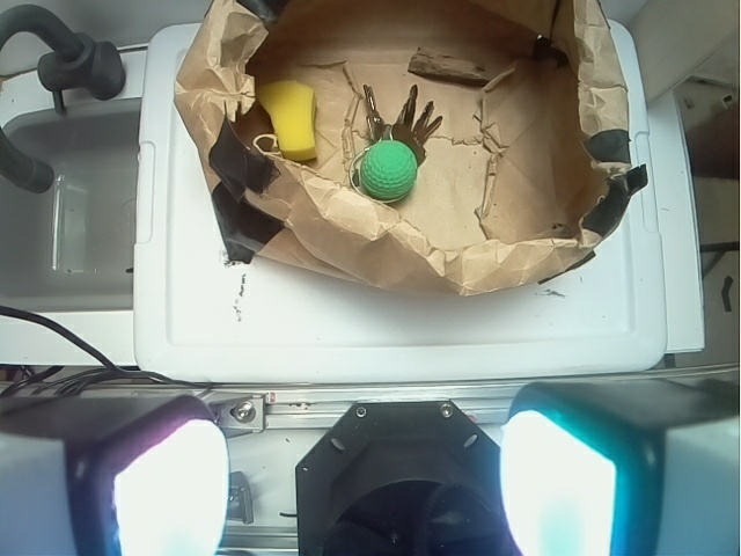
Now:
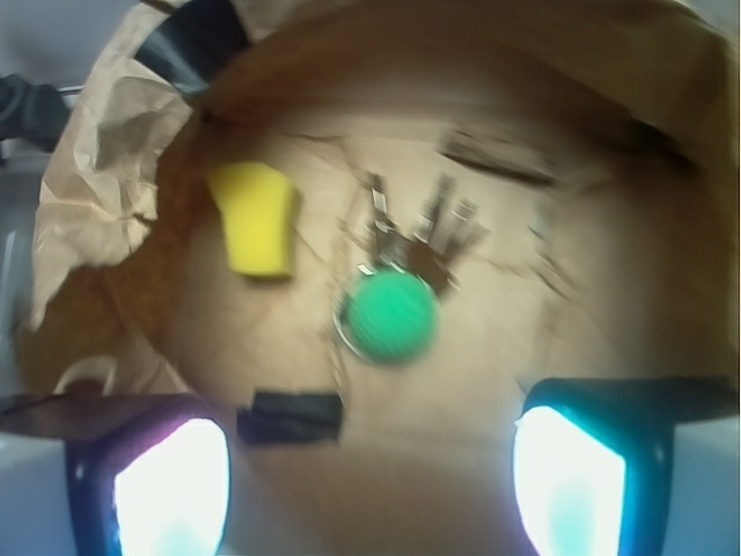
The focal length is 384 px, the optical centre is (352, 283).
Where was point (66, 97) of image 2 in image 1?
[122, 55]
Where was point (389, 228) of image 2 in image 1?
[382, 122]
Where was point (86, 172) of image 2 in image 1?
[215, 67]
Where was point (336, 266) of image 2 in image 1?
[346, 149]
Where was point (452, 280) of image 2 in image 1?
[425, 153]
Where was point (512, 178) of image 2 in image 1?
[457, 84]
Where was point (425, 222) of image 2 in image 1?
[404, 116]
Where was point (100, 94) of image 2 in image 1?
[220, 21]
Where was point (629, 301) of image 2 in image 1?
[540, 154]
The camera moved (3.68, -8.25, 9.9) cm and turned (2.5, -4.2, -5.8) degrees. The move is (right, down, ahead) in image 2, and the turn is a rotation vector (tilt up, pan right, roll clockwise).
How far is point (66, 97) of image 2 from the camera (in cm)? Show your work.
Same point in image 1: (122, 55)
Lens distortion: too large to triangulate
Depth by eye ≈ 25.0 cm
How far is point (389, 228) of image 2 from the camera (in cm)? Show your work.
Same point in image 1: (382, 122)
Lens distortion: small
Without the rotation = (382, 122) rotated by (-2.5, 4.2, 5.8) degrees = (425, 145)
Parallax in y = 145 − 228 = -83 px
Pixels from centre = 145 − 283 = -138 px
Depth = (focal length × move down − pixels from centre × move ahead) ÷ parallax = (384 × (-8.25) − (-138) × 9.9) ÷ (-83) = (-3168 − (-1366.2)) ÷ (-83) = -1801.8 ÷ (-83) = 21.7 cm
